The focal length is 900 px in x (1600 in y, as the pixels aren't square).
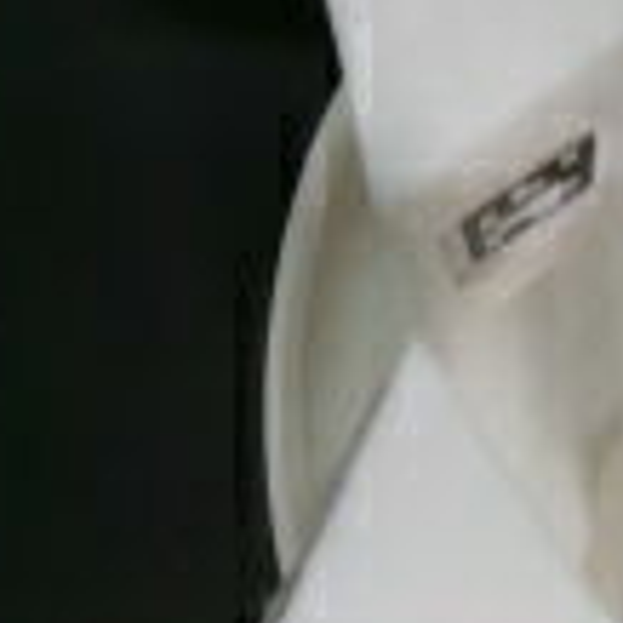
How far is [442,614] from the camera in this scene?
9.2 cm

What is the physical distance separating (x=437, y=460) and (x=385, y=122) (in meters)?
0.02

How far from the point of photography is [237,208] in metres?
0.20

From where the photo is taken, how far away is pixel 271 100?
0.648ft

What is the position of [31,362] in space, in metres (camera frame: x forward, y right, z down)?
(0.213, -0.064, 0.007)

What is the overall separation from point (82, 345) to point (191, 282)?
2.7cm

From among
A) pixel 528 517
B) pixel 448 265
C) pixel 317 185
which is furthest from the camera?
pixel 317 185

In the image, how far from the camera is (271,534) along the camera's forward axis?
203mm

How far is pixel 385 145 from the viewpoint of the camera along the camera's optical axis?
10.1 centimetres

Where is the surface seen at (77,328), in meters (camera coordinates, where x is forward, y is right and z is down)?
(0.210, -0.053, 0.002)

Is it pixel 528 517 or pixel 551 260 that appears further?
pixel 551 260

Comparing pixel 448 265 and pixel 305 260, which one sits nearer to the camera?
pixel 448 265

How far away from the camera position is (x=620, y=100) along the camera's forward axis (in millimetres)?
110

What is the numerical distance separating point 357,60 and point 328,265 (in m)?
0.08

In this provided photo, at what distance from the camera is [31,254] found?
0.21m

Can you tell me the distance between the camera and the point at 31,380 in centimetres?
21.3

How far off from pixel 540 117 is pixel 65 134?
0.444ft

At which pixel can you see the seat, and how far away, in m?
[334,334], 0.187 m
